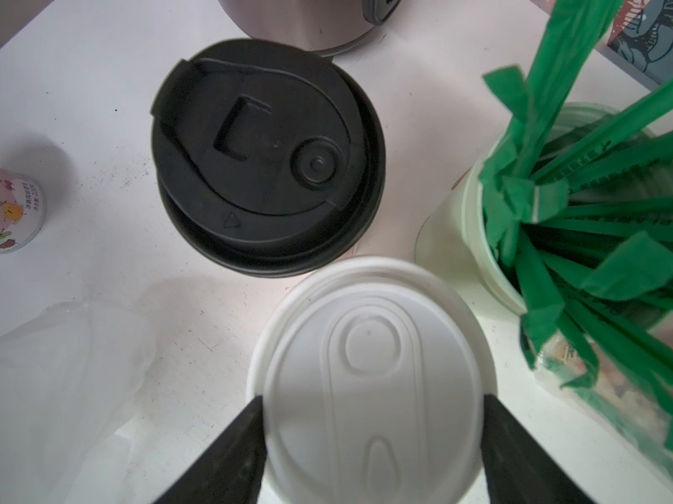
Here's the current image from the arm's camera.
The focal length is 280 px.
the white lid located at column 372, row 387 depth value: 0.088m
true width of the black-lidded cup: 0.080m
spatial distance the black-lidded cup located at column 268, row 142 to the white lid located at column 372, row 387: 0.084m
